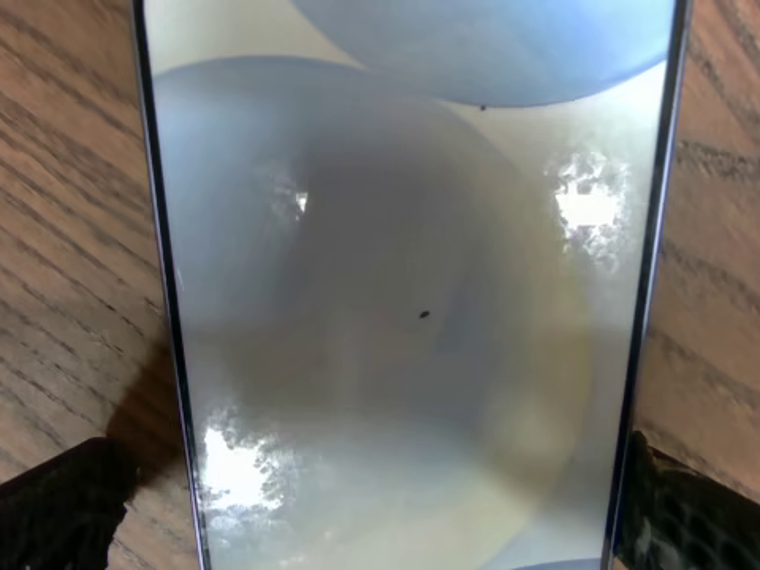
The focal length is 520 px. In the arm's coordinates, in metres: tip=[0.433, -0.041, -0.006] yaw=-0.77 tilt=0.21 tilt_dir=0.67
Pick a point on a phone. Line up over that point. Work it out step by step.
Phone: pixel (409, 148)
Where the gripper would land: (368, 467)
Gap right in the image ≈ 0.006 m
Gap up in the image ≈ 0.057 m
Image right, in the arm's axes = (cos(yaw), sin(yaw)) = (cos(-0.77), sin(-0.77)) = (0.718, -0.696)
Image up, in the arm's axes = (-sin(yaw), cos(yaw)) = (0.696, 0.718)
Move = gap right · image right + gap up · image up = 0.006 · (0.718, -0.696) + 0.057 · (0.696, 0.718) = (0.044, 0.037) m
Goal = tip + move = (0.433, -0.041) + (0.044, 0.037) = (0.477, -0.004) m
Distance to move = √(0.044² + 0.037²) = 0.057 m
Lined up before the move (within 0.02 m)? 0.057 ≥ 0.02, so no
